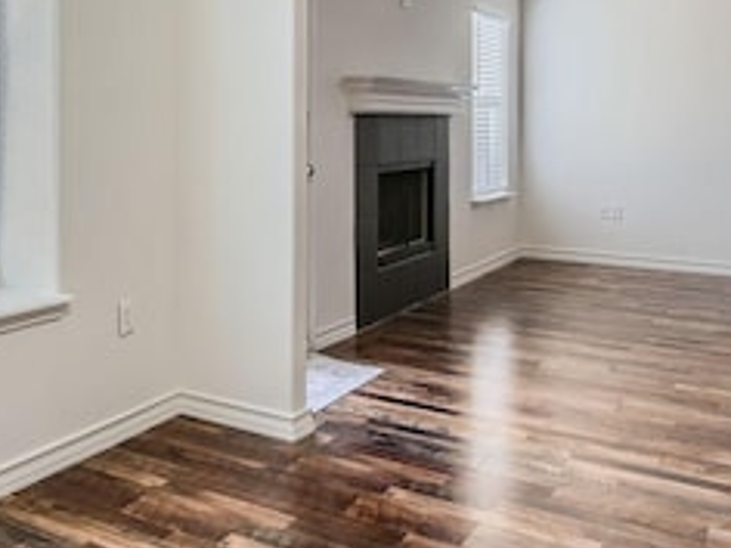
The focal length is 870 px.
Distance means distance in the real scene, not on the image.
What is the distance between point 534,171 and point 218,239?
4.86m

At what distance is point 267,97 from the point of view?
3154 mm

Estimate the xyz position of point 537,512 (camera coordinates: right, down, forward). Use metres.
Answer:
(0.47, 0.69, 2.93)

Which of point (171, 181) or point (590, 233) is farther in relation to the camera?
point (590, 233)

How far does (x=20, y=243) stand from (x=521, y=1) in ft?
18.7

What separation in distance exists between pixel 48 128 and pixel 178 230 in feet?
2.60

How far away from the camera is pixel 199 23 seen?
3210mm

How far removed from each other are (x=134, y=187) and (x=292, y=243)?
0.62m

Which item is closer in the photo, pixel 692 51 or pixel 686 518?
pixel 686 518

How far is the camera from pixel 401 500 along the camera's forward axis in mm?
2938

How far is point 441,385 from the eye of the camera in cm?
416

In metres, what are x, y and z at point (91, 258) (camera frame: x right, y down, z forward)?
(-0.97, -0.05, 2.96)

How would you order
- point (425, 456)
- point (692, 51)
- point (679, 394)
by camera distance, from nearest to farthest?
point (425, 456) → point (679, 394) → point (692, 51)

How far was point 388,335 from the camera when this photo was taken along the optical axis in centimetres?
502

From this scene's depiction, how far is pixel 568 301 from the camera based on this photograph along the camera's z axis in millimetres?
6102

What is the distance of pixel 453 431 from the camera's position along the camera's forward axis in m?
3.57

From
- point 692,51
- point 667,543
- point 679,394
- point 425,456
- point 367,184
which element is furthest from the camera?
point 692,51

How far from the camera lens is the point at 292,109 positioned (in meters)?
3.15

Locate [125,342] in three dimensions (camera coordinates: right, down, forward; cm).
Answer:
(-90, 25, 319)

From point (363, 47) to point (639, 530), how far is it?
2.96 m

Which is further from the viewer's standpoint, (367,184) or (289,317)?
(367,184)

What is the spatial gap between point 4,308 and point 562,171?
19.0 feet

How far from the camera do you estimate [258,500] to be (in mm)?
2833
